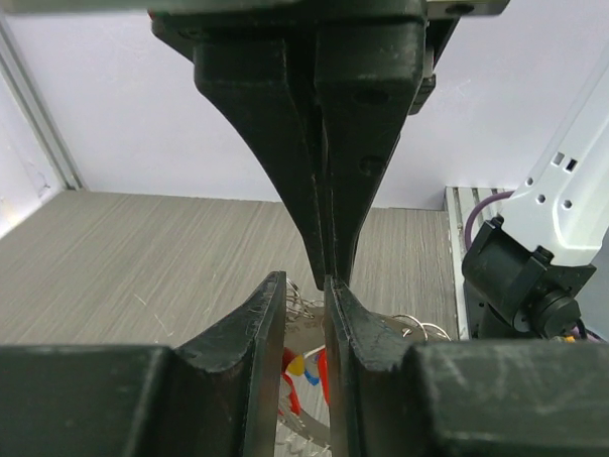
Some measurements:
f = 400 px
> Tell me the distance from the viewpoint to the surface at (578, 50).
The z-distance from the camera to the surface at (578, 50) is 50.1 centimetres.
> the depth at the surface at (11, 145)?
In camera coordinates, the surface at (11, 145) has a depth of 69.1 centimetres.
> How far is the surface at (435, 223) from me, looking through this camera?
In this image, the depth of the surface at (435, 223) is roughly 57.9 centimetres.
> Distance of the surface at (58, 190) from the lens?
The surface at (58, 190) has a depth from the camera of 77.6 centimetres.
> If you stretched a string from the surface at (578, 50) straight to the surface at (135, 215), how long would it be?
In the real scene, the surface at (578, 50) and the surface at (135, 215) are separated by 68.8 centimetres, point to point.
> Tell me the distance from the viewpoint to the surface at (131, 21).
The camera sees the surface at (131, 21) at a depth of 59.3 centimetres.
